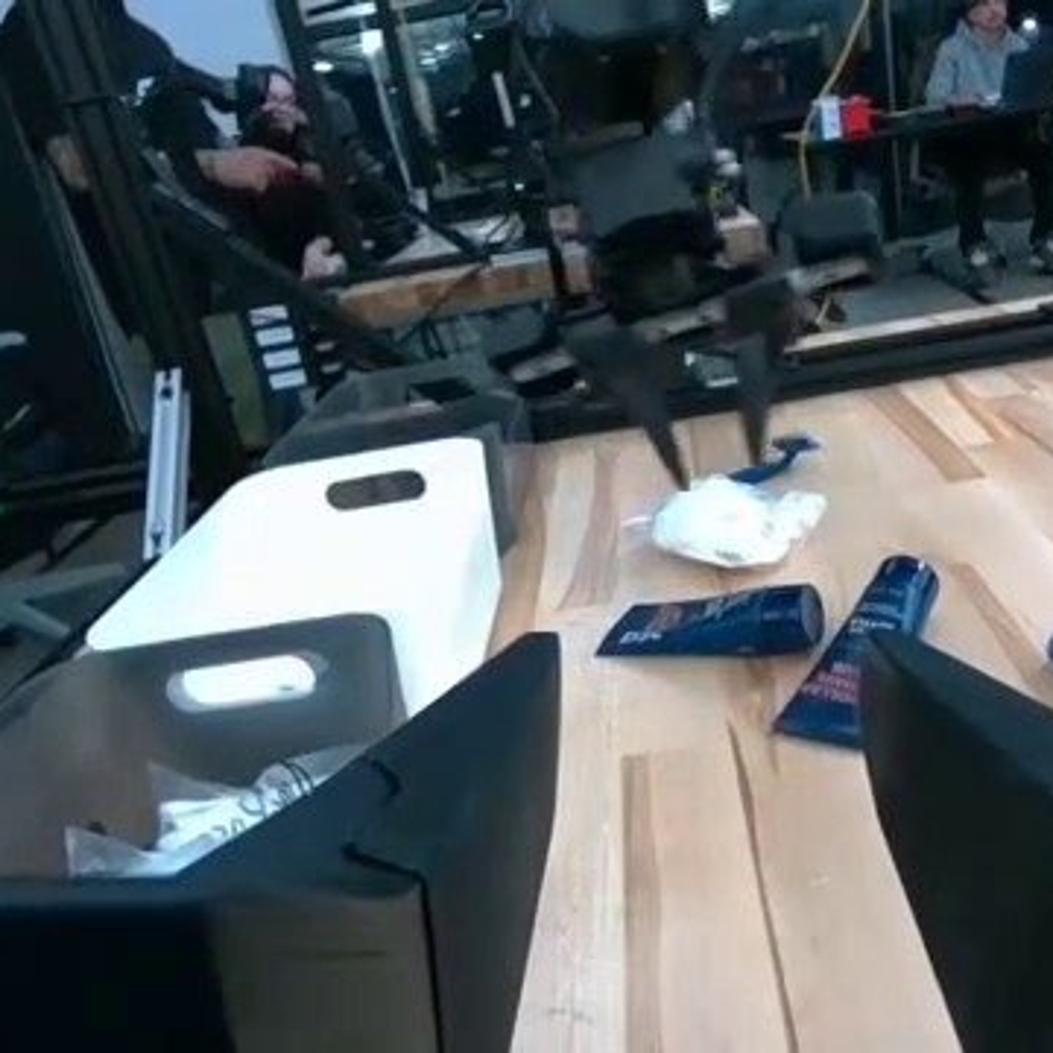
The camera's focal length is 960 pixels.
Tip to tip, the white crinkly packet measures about 3.3 inches.
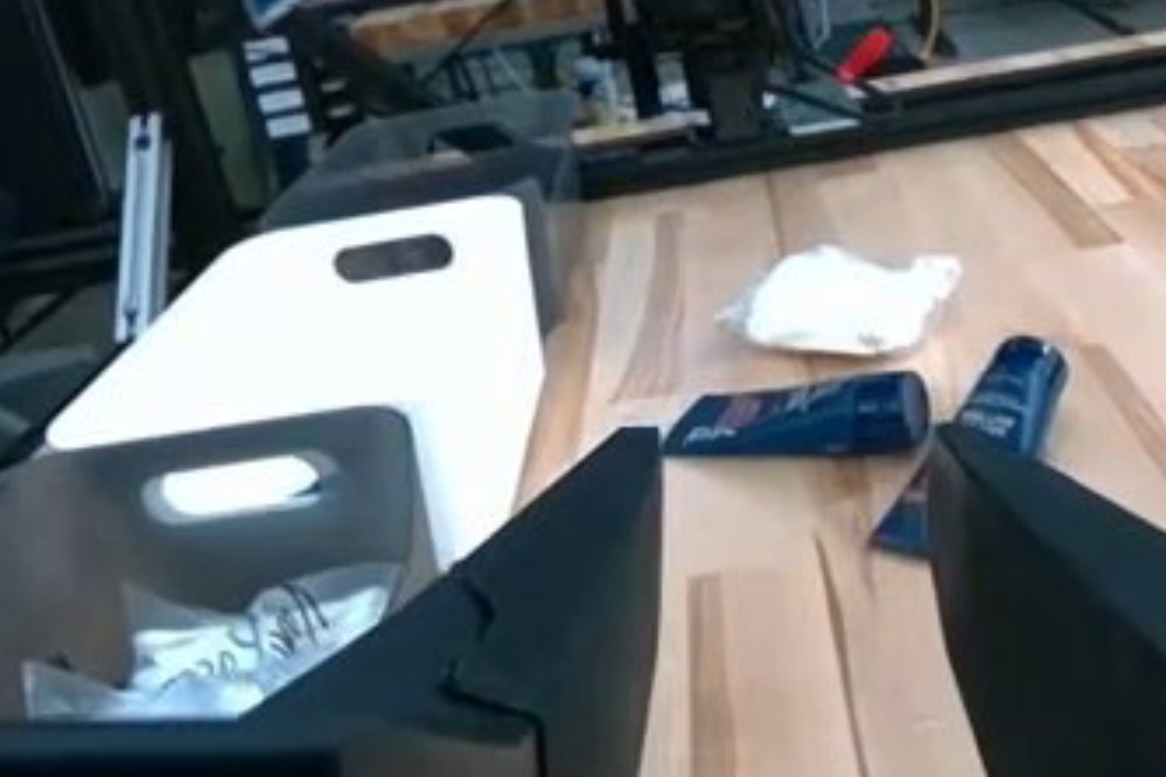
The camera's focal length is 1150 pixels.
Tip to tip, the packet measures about 3.4 inches.
